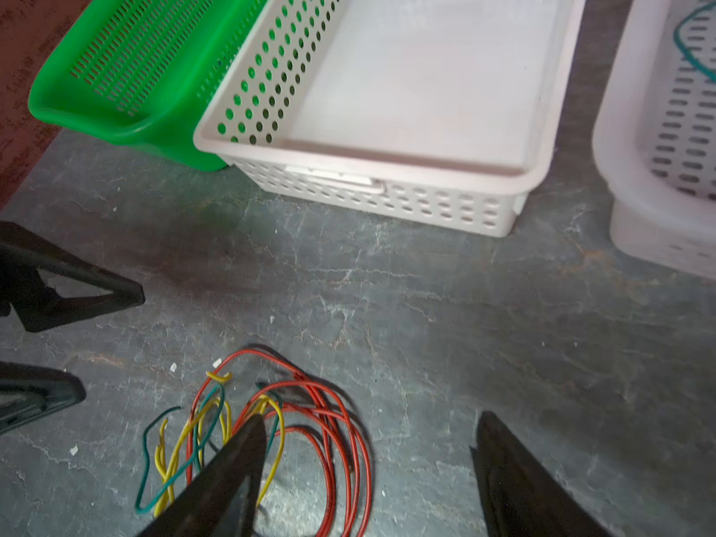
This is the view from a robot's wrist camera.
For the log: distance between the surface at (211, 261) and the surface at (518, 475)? ~0.305 metres
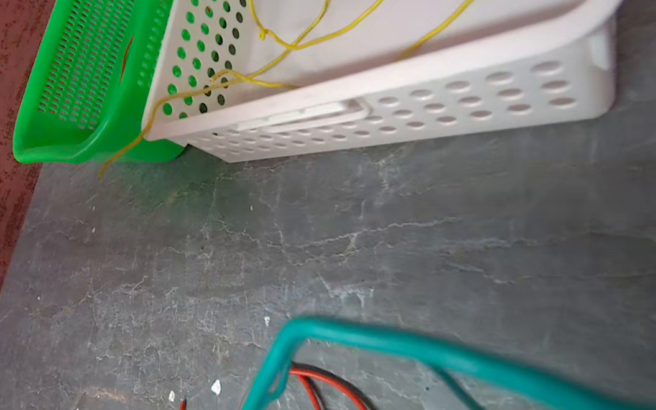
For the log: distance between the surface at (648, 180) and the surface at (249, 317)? ~0.210 metres
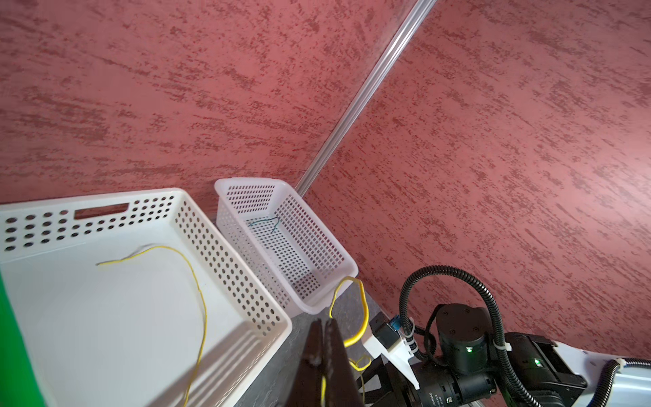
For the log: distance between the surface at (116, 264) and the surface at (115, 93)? ~0.246 metres
